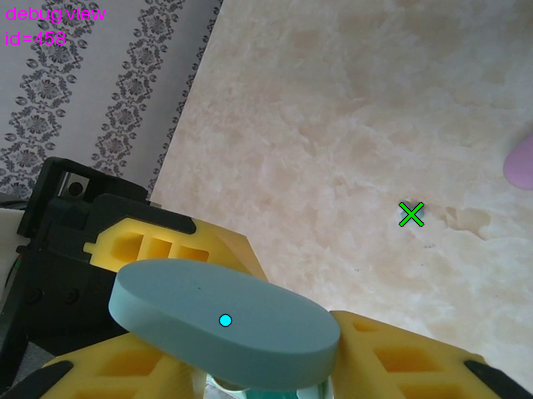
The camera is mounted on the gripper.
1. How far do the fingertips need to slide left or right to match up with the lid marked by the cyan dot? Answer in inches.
Left: 0.4 inches
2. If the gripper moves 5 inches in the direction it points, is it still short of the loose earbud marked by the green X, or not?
Yes
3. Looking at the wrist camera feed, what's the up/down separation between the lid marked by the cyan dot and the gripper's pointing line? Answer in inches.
Up: 0.7 inches
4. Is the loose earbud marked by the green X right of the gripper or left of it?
Right
